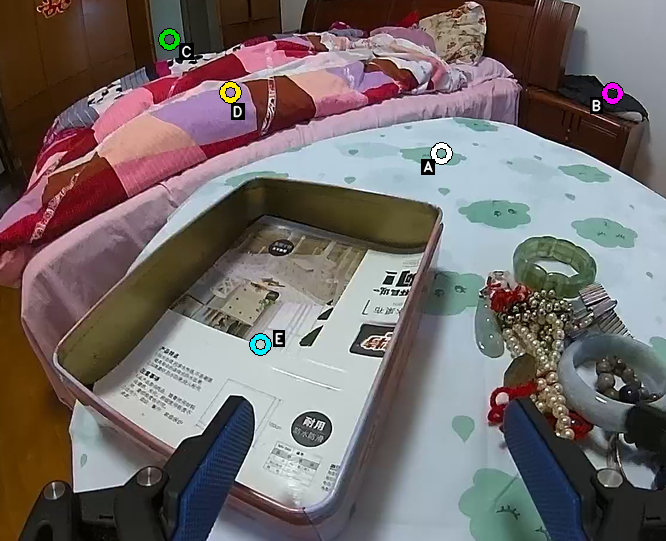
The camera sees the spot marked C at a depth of 120.7 inches.
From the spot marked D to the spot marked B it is 63.0 inches.
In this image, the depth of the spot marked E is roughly 8.0 inches.
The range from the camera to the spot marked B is 47.0 inches.
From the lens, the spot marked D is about 34.8 inches away.
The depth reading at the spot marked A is 15.4 inches.
